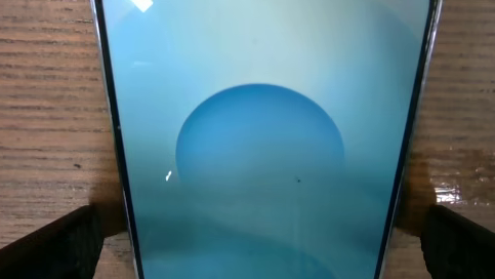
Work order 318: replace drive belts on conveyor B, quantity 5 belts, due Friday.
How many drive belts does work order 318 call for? Work order 318 calls for 5 belts.
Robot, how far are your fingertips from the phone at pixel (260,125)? Approximately 3.4 centimetres.
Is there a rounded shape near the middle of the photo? Yes, there is.
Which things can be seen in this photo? A flat, glossy blue rectangle with dark edges, a brown wood-grain surface, and two black gripper fingertips
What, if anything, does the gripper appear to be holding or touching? Nothing clearly gripped; its fingertips are on either side of the flat blue object
